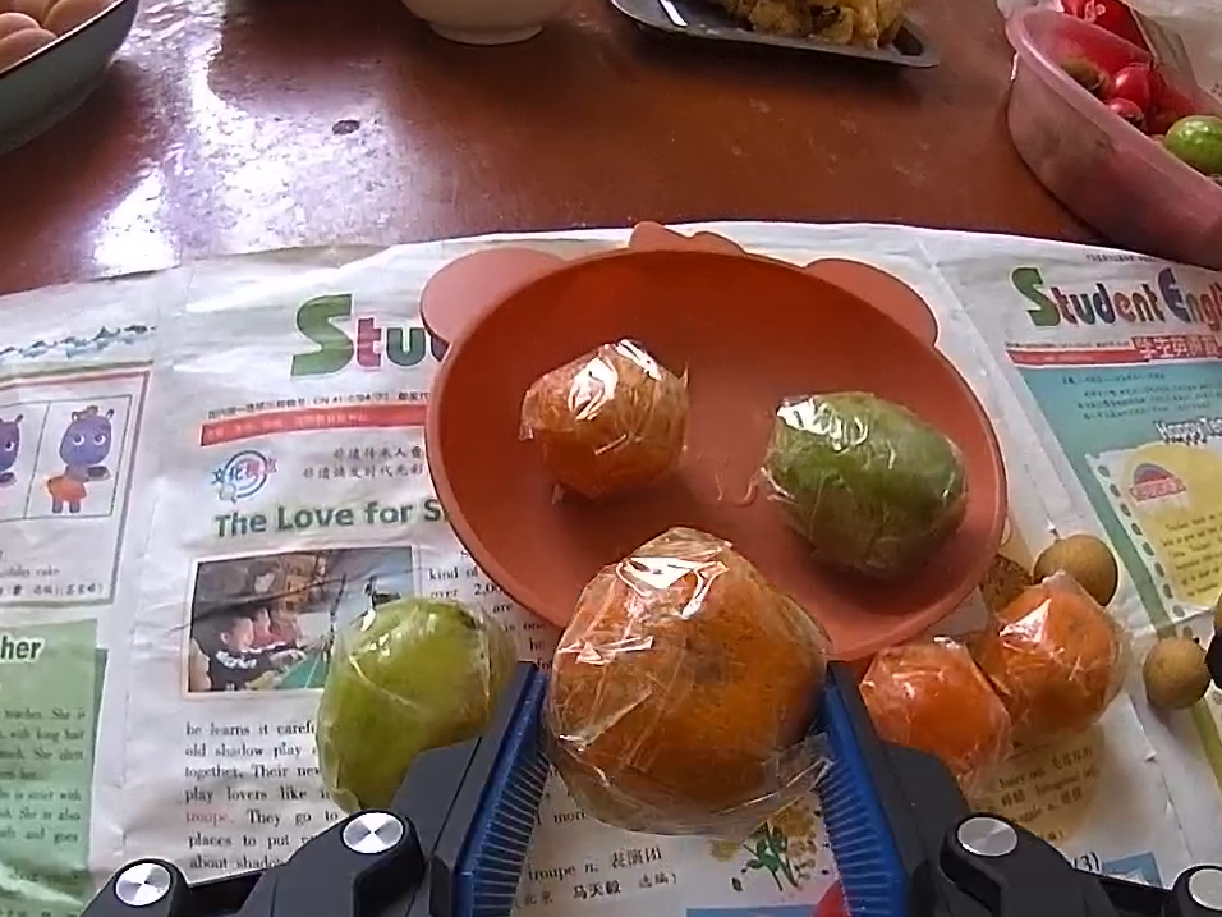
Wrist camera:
The real-world width of the wrapped orange at (687, 681) is close to 3.6 cm.
Comparing the plate at (473, 438) with the wrapped orange at (687, 681), the nearer to the camera is the wrapped orange.
